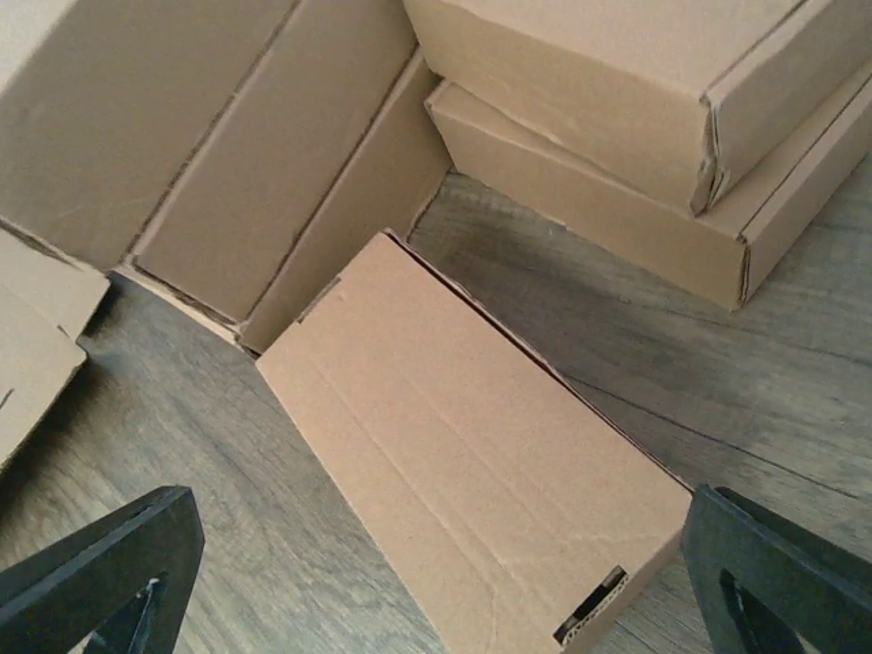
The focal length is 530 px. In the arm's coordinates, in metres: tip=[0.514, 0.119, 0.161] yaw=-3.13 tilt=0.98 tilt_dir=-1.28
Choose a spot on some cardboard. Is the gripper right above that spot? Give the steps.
Cardboard: at (504, 500)
Going straight down, the gripper lands at: (551, 557)
Offset right in the picture ≈ -0.014 m
Offset up in the picture ≈ 0.019 m
Picture right, in the arm's axes = (cos(yaw), sin(yaw)) = (cos(-3.13), sin(-3.13)) = (-1.000, -0.012)
Picture up, in the arm's axes = (-sin(yaw), cos(yaw)) = (0.012, -1.000)
Move = offset right × picture right + offset up × picture up = -0.014 × (-1.000, -0.012) + 0.019 × (0.012, -1.000) = (0.014, -0.019) m
New position = tip + move = (0.514, 0.119) + (0.014, -0.019) = (0.528, 0.100) m
Length of the move = √(0.014² + (-0.019)²) = 0.024 m
Lined up (within 0.02 m)? 0.024 ≥ 0.02, so no
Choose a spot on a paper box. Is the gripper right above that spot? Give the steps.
Paper box: at (113, 87)
Going straight down, the gripper lands at: (551, 557)
Offset right in the picture ≈ -0.120 m
Offset up in the picture ≈ 0.151 m
Picture right, in the arm's axes = (cos(yaw), sin(yaw)) = (cos(-3.13), sin(-3.13)) = (-1.000, -0.012)
Picture up, in the arm's axes = (-sin(yaw), cos(yaw)) = (0.012, -1.000)
Move = offset right × picture right + offset up × picture up = -0.120 × (-1.000, -0.012) + 0.151 × (0.012, -1.000) = (0.122, -0.150) m
New position = tip + move = (0.514, 0.119) + (0.122, -0.150) = (0.636, -0.031) m
Length of the move = √(0.122² + (-0.150)²) = 0.193 m
Lined up (within 0.02 m)? 0.193 ≥ 0.02, so no
